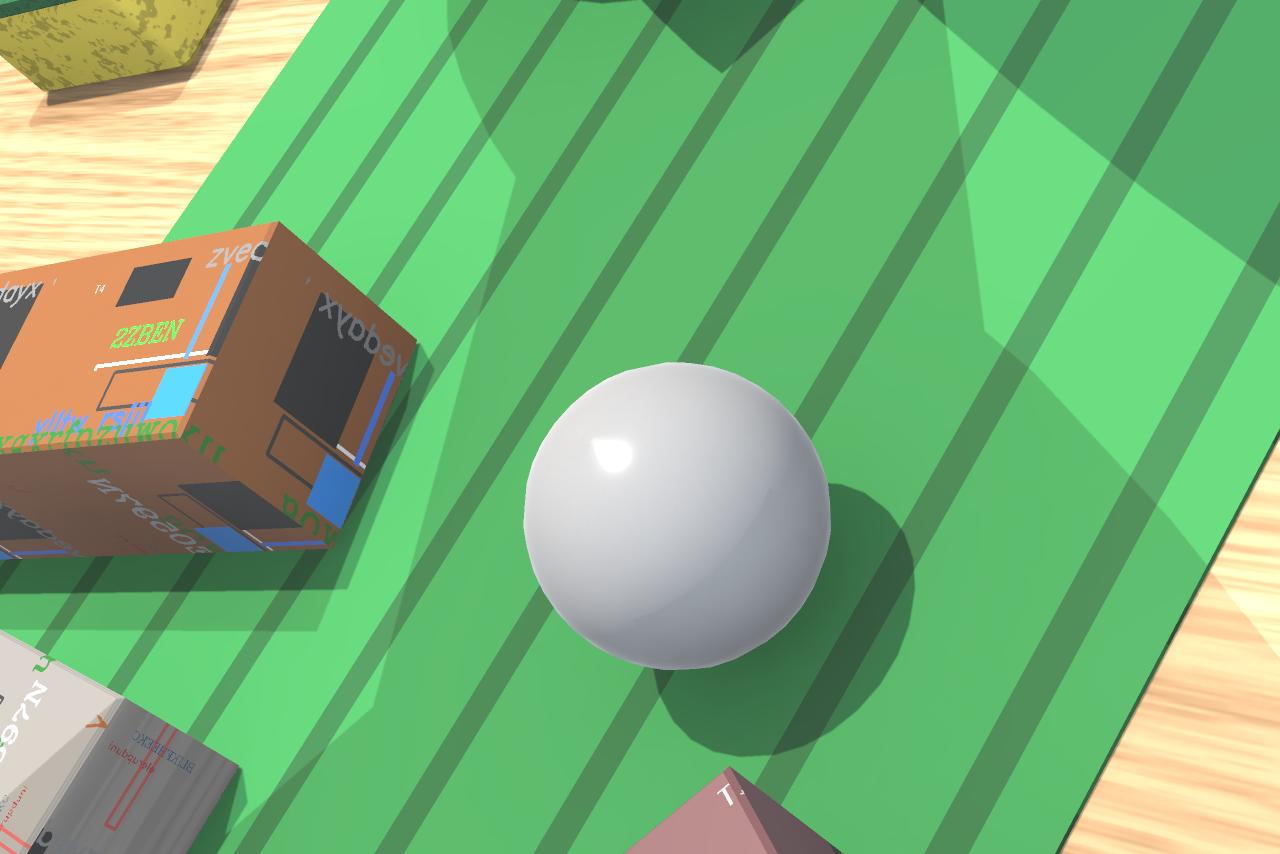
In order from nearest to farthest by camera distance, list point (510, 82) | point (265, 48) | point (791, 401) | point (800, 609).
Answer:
point (800, 609) → point (791, 401) → point (510, 82) → point (265, 48)

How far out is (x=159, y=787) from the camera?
332 millimetres

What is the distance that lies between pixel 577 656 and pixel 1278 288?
116mm

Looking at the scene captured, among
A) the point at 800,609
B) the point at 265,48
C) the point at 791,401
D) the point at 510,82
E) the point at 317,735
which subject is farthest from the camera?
the point at 265,48

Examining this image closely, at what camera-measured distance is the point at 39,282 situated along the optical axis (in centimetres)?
39.4

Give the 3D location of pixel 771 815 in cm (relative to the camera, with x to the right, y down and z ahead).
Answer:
(1.5, 4.4, 22.9)

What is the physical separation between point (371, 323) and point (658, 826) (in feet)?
0.533

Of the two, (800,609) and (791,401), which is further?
(791,401)

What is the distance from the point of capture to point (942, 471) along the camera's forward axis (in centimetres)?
28.7

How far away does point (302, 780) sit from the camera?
331mm

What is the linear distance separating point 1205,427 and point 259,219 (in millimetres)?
239

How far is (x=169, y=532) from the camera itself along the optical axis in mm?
377

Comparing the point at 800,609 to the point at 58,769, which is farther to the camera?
the point at 58,769

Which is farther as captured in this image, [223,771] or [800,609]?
[223,771]

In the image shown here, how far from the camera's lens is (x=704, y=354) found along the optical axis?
330 millimetres

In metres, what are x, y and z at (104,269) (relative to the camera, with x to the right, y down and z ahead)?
(-0.101, -0.030, 0.381)

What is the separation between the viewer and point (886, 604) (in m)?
0.280

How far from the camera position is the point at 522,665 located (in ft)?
1.036

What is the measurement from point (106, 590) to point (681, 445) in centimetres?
17.5

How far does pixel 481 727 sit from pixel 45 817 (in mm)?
71

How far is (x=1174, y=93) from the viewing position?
30.0 centimetres

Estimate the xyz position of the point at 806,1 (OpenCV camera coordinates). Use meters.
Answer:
(0.030, -0.077, 0.366)

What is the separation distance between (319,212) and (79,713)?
0.136m
